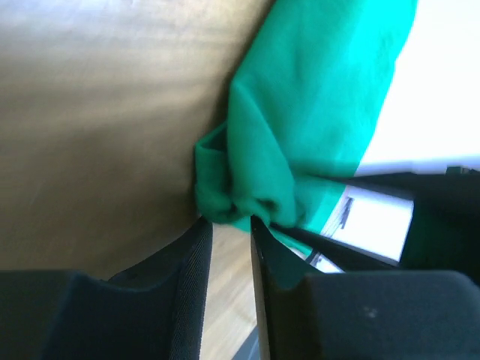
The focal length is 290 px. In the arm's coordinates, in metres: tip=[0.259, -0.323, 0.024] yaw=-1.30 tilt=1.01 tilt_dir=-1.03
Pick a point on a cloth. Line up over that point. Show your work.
Cloth: pixel (309, 88)
Spot straight below the gripper: (230, 216)
Offset right in the picture ≈ 0.033 m
Offset up in the picture ≈ 0.059 m
Picture right, in the arm's axes = (cos(yaw), sin(yaw)) = (cos(-1.30), sin(-1.30)) = (0.267, -0.964)
Picture up, in the arm's axes = (-sin(yaw), cos(yaw)) = (0.964, 0.267)
Move = offset right × picture right + offset up × picture up = 0.033 × (0.267, -0.964) + 0.059 × (0.964, 0.267) = (0.066, -0.016) m
Target = tip + move = (0.259, -0.323) + (0.066, -0.016) = (0.325, -0.339) m
Length of the move = √(0.066² + (-0.016)²) = 0.068 m
Lined up already (within 0.02 m)? 0.068 ≥ 0.02, so no
